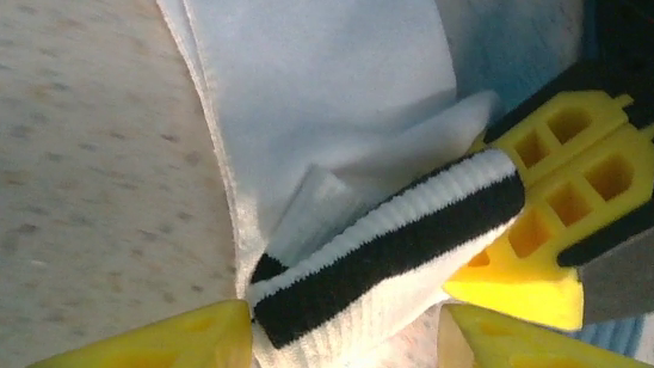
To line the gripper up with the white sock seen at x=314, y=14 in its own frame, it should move 1.0 cm to the left and 4.7 cm up.
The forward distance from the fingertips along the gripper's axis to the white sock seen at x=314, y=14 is 7.6 cm.
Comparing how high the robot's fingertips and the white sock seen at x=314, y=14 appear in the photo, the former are lower.
